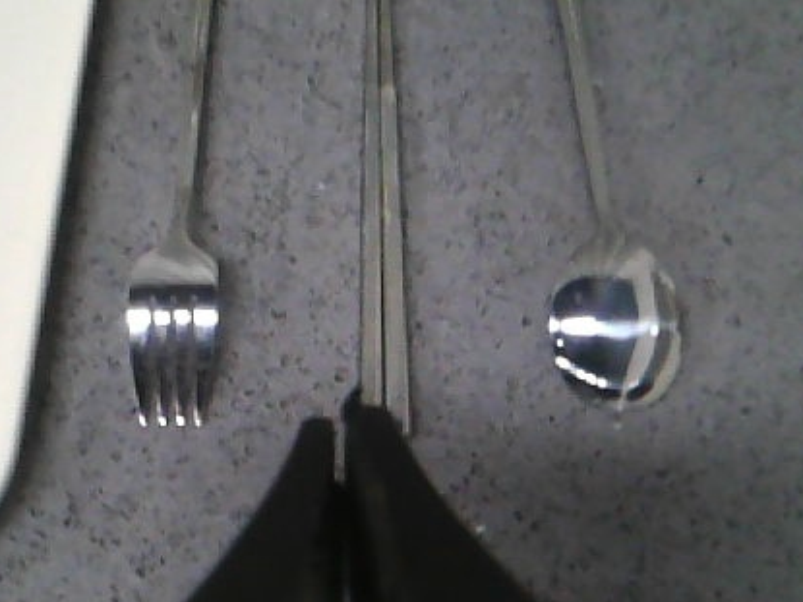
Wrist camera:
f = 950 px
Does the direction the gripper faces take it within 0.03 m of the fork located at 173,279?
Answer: No.
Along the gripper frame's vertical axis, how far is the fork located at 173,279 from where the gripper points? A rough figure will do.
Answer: 4 cm down.
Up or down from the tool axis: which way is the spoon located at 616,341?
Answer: Down.
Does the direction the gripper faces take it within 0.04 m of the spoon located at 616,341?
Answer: No.
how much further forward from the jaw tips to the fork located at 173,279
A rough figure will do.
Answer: 14 cm.
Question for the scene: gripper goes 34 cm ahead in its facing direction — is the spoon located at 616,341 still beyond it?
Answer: No.
